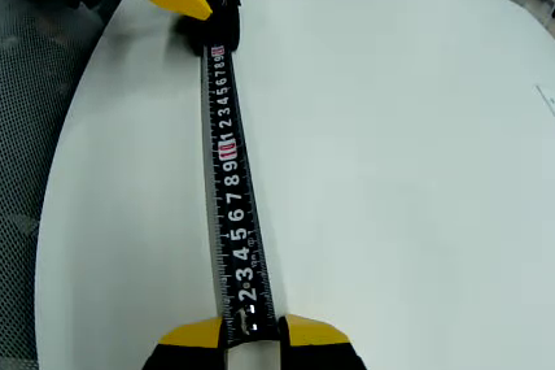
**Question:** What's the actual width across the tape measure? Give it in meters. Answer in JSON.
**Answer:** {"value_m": 0.024}

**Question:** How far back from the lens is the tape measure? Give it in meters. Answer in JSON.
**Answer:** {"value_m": 0.123}

